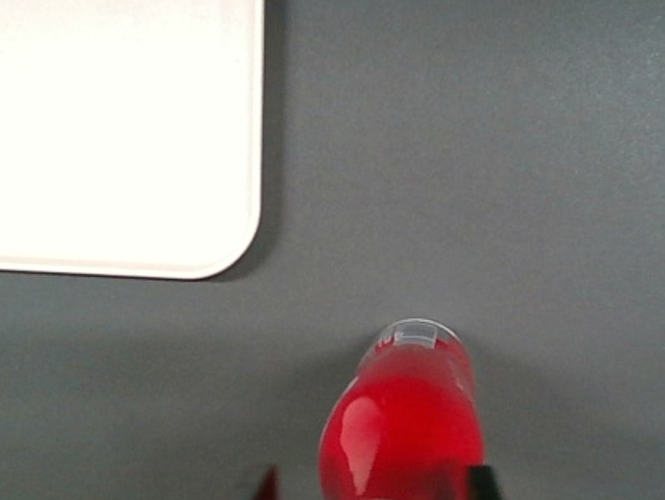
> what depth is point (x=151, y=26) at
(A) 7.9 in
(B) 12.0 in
(B)
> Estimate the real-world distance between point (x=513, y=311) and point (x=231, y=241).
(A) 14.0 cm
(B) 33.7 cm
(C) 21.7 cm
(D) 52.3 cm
(A)
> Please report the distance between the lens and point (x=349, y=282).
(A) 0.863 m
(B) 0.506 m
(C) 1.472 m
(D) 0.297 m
(D)
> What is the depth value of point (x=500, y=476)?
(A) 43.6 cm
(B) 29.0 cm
(B)
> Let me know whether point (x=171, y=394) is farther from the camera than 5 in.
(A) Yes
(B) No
(A)
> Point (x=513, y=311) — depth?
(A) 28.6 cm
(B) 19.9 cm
(A)
